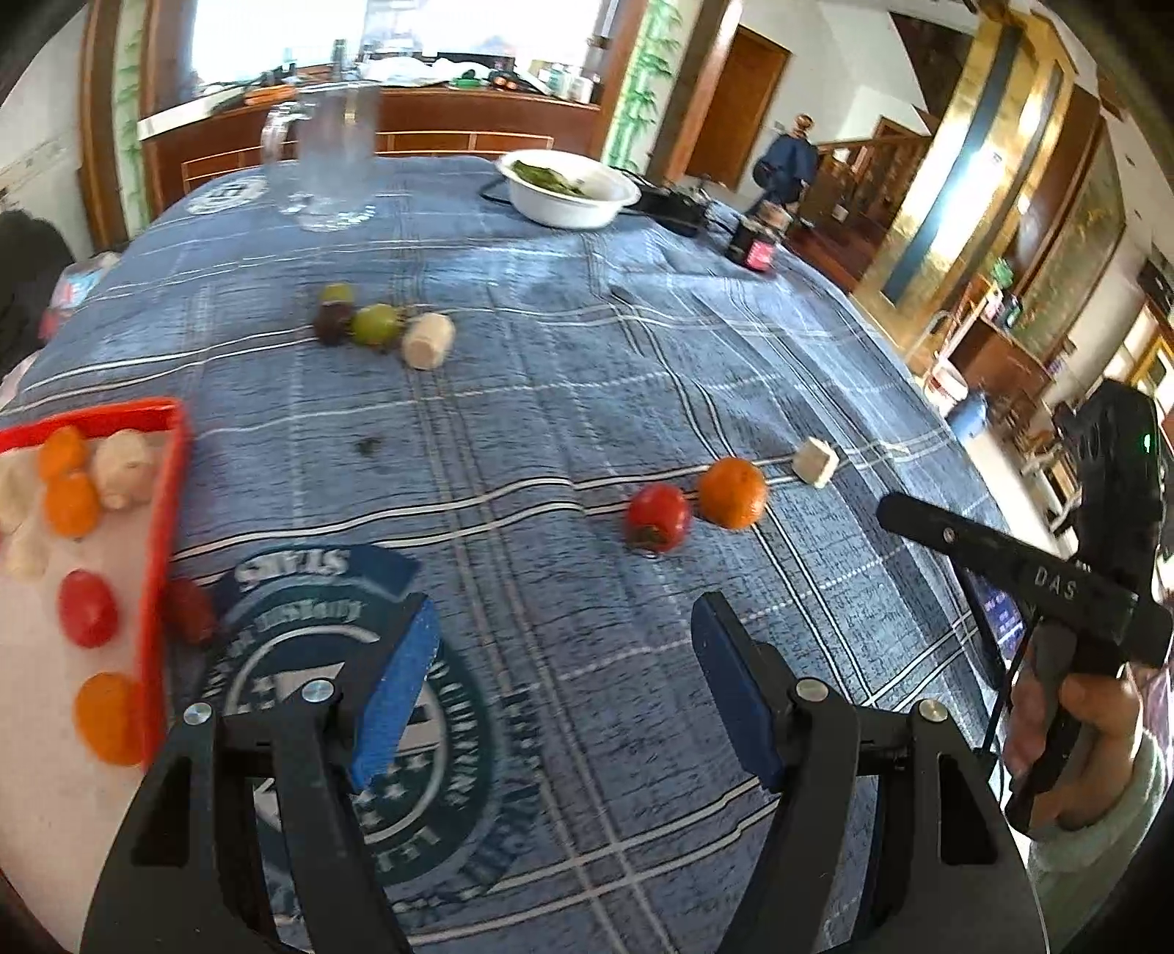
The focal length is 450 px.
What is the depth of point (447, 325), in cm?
24.4
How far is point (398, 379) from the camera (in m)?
0.238
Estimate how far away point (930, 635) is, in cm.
20.3
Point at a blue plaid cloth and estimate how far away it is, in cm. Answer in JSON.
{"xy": [617, 359], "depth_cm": 27.6}
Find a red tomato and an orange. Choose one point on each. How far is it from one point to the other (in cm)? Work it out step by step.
Red tomato: at (658, 518), depth ≈ 18.9 cm
Orange: at (731, 492), depth ≈ 20.6 cm
Offset in the image plane ≈ 4.1 cm
Depth offset = 20.6 - 18.9 = 1.7 cm
Total distance = √(offset in the image plane² + depth offset²) = √(4.1² + 1.7²) = 4.4 cm
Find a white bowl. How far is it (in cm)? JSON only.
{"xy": [609, 190], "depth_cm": 42.6}
